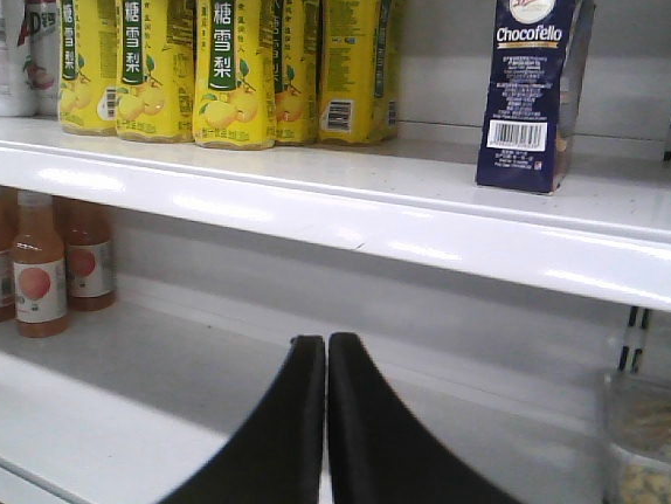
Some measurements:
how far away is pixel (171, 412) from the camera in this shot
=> About 63.2 centimeters from the camera.
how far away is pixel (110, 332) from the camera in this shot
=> About 80.7 centimeters from the camera.
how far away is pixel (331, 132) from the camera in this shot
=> About 53.9 centimeters from the camera.
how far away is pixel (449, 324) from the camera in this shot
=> About 67.0 centimeters from the camera.
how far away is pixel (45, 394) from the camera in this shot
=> About 65.3 centimeters from the camera.
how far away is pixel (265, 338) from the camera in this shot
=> About 79.5 centimeters from the camera.
